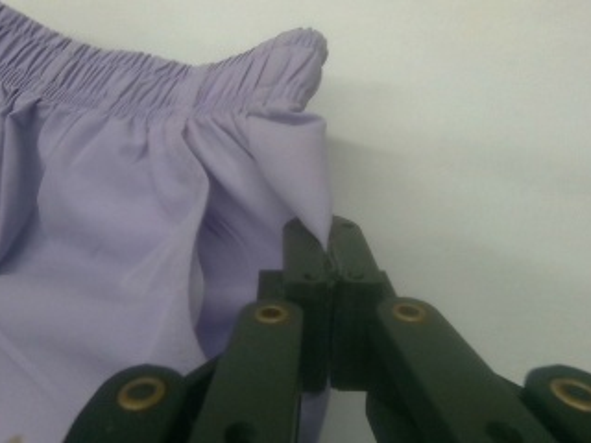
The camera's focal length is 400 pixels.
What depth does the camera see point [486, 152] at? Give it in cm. Point [486, 152] sits about 17.9cm away.
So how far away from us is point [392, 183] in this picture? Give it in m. It's about 0.179m away.
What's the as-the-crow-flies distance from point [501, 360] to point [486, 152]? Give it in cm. Somewhere around 8.9cm.
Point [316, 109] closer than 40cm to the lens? Yes
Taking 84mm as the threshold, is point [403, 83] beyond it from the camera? Yes
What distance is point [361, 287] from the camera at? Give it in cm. The camera is 8.0cm from point [361, 287].
